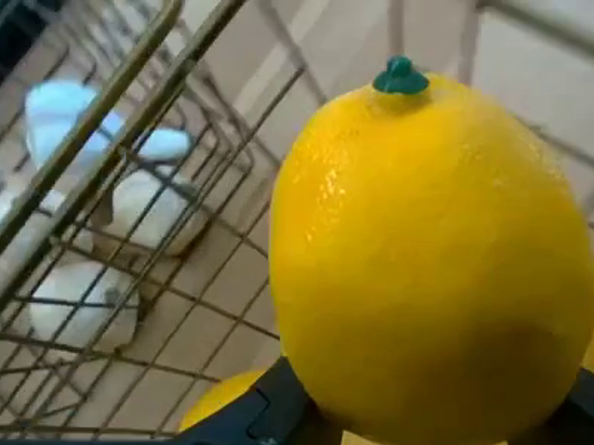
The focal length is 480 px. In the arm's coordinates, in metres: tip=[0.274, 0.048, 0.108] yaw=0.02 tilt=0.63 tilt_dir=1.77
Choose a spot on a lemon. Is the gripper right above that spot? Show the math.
Lemon: at (433, 267)
Spot straight below the gripper: (411, 355)
Offset right in the image ≈ 0.006 m
Offset up in the image ≈ 0.007 m
Image right, in the arm's axes = (cos(yaw), sin(yaw)) = (cos(0.02), sin(0.02)) = (1.000, 0.020)
Image up, in the arm's axes = (-sin(yaw), cos(yaw)) = (-0.020, 1.000)
Move = offset right · image right + offset up · image up = 0.006 · (1.000, 0.020) + 0.007 · (-0.020, 1.000) = (0.006, 0.007) m
Goal = tip + move = (0.274, 0.048) + (0.006, 0.007) = (0.280, 0.055) m
Distance to move = √(0.006² + 0.007²) = 0.009 m
Lined up (within 0.02 m)? 0.009 < 0.02, so yes
